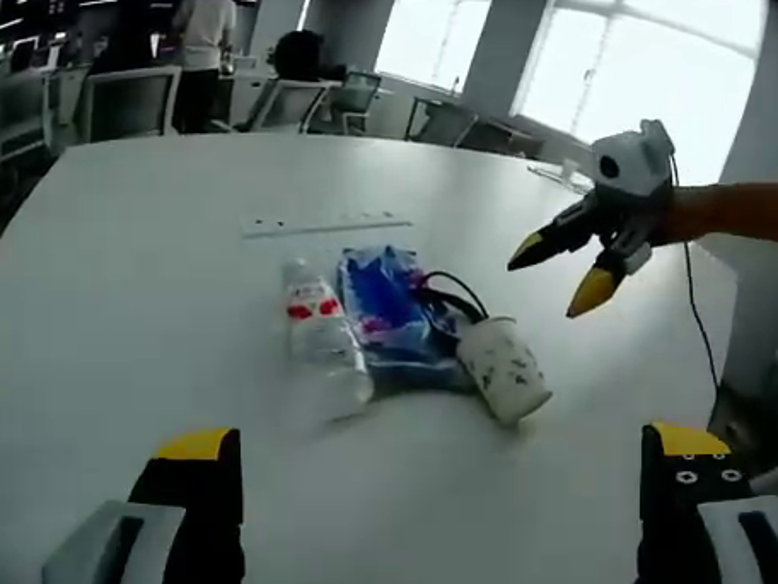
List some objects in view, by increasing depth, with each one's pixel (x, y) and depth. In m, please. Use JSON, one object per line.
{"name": "clear plastic bottle", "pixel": [335, 379], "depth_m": 0.256}
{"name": "white paper cup", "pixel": [505, 371], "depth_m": 0.297}
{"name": "blue plastic bag", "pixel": [396, 335], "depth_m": 0.319}
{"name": "office chair", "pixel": [285, 105], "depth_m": 1.581}
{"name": "office chair", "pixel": [348, 105], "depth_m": 2.911}

